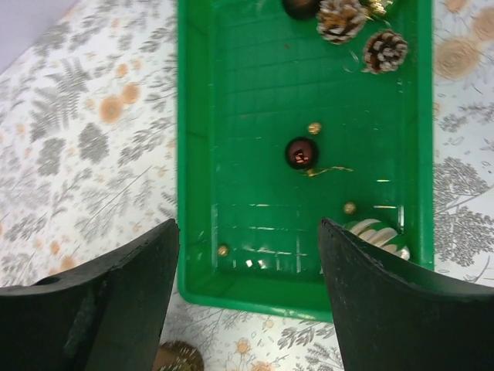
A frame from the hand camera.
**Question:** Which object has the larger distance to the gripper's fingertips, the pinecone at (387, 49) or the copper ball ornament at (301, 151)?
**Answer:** the pinecone

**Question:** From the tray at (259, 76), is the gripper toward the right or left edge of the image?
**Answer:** left

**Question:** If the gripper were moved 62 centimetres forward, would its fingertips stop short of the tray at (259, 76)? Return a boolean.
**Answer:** false

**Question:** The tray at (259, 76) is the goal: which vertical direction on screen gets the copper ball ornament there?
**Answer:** up

